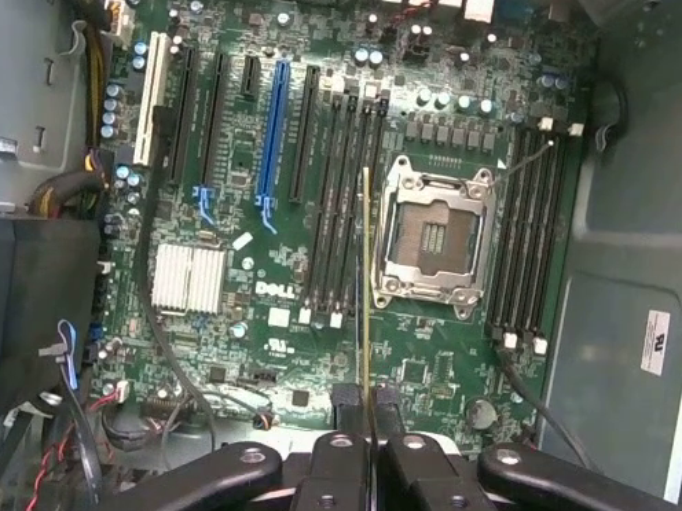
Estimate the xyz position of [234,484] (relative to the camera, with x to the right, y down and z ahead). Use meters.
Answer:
(-0.018, 0.039, 0.093)

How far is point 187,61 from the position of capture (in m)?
0.348

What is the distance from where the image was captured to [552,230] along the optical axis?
368 mm

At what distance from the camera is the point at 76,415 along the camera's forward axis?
267mm

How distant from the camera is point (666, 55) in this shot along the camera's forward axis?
11.32 inches

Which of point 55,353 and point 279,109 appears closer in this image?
point 55,353

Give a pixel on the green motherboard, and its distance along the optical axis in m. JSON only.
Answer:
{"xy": [235, 359], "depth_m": 0.368}

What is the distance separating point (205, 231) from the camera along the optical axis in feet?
1.185

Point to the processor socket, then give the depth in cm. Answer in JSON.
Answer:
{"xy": [436, 234], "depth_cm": 36.4}

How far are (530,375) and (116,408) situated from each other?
0.284m

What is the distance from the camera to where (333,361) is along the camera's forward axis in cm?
37.1

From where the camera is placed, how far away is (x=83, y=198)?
0.330 metres

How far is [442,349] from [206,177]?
19.6 cm

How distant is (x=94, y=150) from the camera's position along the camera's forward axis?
1.083ft

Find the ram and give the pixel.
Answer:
[366,302]

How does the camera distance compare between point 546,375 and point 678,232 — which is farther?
point 546,375

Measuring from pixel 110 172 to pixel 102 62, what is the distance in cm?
7.0

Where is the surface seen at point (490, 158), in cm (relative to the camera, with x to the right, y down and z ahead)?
(10.0, -6.5, 36.4)

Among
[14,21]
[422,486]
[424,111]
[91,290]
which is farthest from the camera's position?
[424,111]

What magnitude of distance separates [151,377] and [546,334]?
0.270 meters
